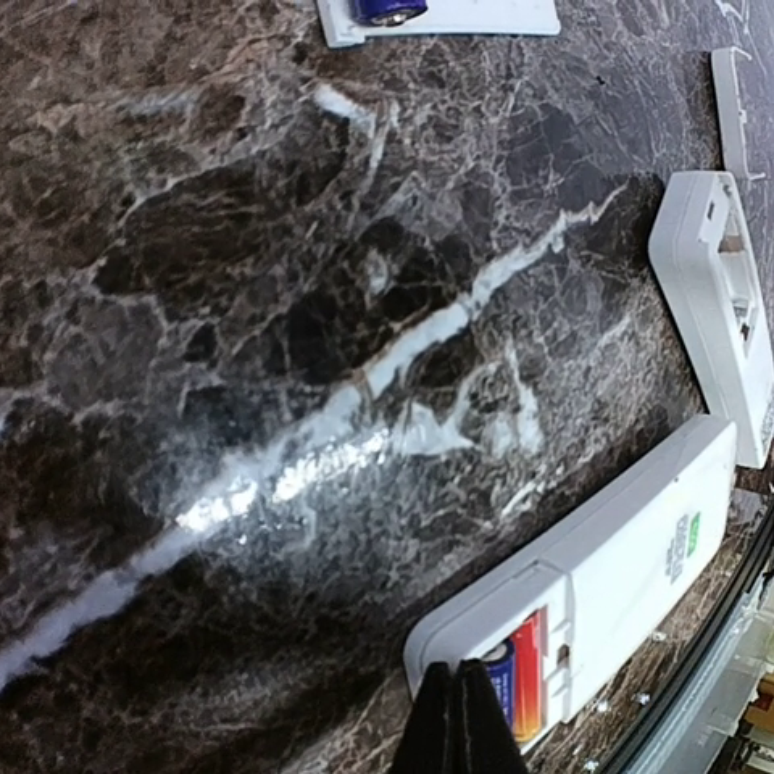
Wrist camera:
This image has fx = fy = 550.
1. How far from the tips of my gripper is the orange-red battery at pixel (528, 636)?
Approximately 19 millimetres.
